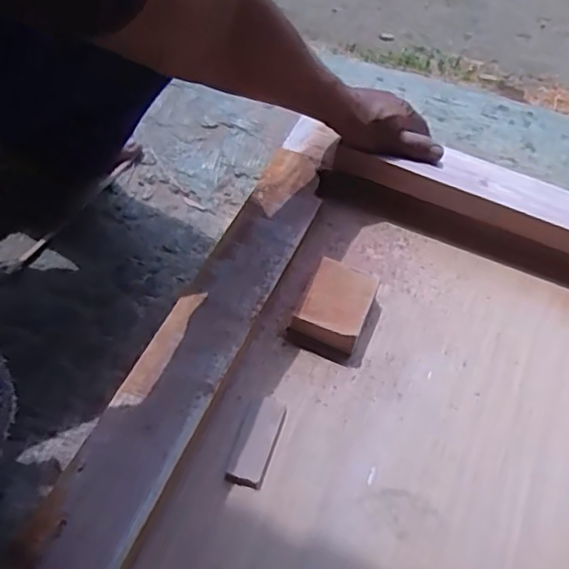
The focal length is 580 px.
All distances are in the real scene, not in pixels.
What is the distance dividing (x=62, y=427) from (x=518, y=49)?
1193mm

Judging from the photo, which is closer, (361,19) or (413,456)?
(413,456)

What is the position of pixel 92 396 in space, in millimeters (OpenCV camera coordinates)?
(-196, 114, 589)

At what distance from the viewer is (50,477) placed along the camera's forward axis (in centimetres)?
54.0

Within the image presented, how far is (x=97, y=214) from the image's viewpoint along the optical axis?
73.3 centimetres

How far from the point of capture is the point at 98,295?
66.0 cm

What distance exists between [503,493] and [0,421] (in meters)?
0.404

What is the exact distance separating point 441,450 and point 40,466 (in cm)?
37.3

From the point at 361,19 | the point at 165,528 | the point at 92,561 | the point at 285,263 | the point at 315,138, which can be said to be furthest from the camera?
the point at 361,19

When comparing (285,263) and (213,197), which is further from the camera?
(213,197)

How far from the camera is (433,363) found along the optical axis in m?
0.567

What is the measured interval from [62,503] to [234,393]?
168 millimetres

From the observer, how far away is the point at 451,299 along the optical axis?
0.612 meters

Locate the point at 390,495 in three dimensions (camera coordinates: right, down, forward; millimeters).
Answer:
(90, 178, 486)

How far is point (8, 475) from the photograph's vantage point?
0.533 meters

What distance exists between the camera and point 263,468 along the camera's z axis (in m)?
0.481

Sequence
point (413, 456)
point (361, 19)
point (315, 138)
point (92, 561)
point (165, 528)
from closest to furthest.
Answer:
1. point (92, 561)
2. point (165, 528)
3. point (413, 456)
4. point (315, 138)
5. point (361, 19)

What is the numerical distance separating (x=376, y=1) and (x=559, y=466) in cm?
110.4

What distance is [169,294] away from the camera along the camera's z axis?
67.1 centimetres

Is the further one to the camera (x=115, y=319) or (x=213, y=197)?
(x=213, y=197)

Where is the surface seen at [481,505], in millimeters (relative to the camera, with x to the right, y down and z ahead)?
(167, 188, 488)

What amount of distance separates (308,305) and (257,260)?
0.072 meters

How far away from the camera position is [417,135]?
64.7 cm
